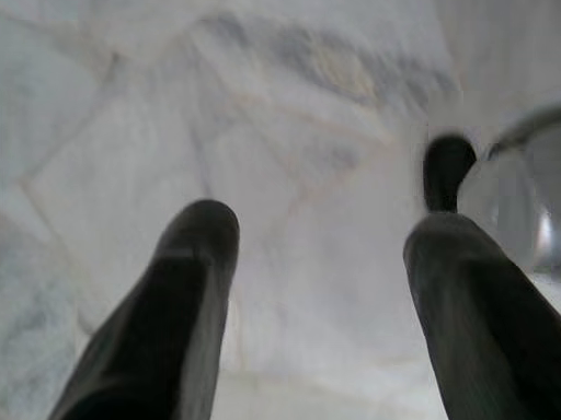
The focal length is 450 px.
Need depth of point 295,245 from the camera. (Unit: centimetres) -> 64.4 centimetres.
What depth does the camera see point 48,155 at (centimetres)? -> 72.7 centimetres.
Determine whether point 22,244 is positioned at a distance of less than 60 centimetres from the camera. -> No.
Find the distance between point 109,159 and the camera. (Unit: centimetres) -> 70.0 centimetres.
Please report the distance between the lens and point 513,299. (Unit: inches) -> 2.6 inches.
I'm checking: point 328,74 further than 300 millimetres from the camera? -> Yes.
